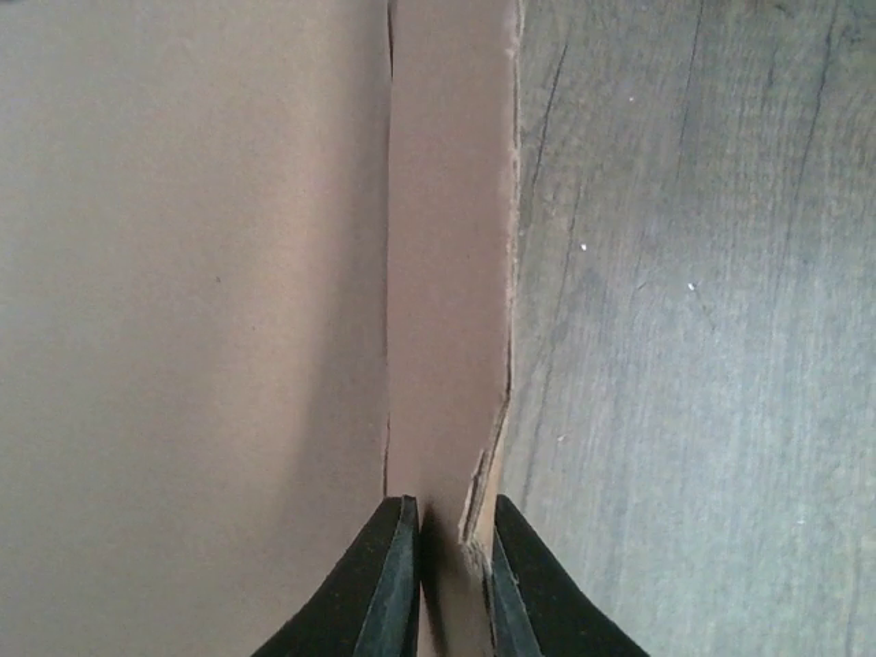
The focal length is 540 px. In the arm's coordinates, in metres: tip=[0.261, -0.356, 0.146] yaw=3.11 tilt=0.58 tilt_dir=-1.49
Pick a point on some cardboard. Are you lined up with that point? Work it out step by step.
Cardboard: at (199, 171)
Where the gripper would land: (470, 460)
Error right in the picture ≈ -0.085 m
Error up in the picture ≈ 0.100 m
Picture right, in the arm's axes = (cos(yaw), sin(yaw)) = (cos(3.11), sin(3.11)) = (-1.000, 0.032)
Picture up, in the arm's axes = (-sin(yaw), cos(yaw)) = (-0.032, -1.000)
Move = error right × picture right + error up × picture up = -0.085 × (-1.000, 0.032) + 0.100 × (-0.032, -1.000) = (0.082, -0.103) m
Goal = tip + move = (0.261, -0.356) + (0.082, -0.103) = (0.343, -0.459) m
Length of the move = √(0.082² + (-0.103)²) = 0.132 m
Lined up (within 0.02 m)? 0.132 ≥ 0.02, so no
